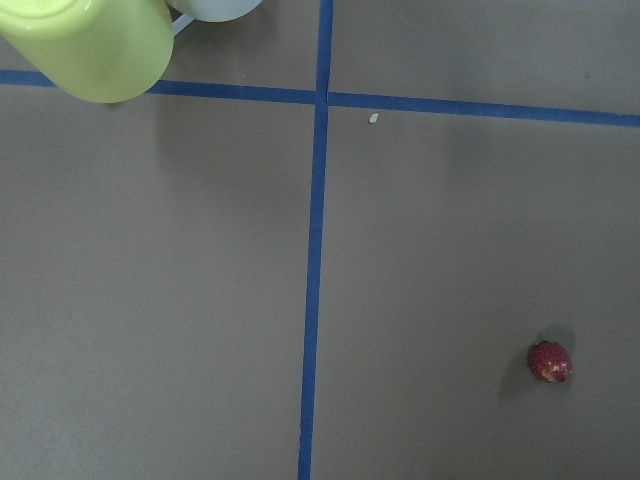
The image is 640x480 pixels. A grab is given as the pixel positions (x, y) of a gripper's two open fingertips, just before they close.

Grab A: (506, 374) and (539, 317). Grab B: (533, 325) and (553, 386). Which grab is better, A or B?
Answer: B

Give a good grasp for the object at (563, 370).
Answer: [[524, 385], [558, 328]]

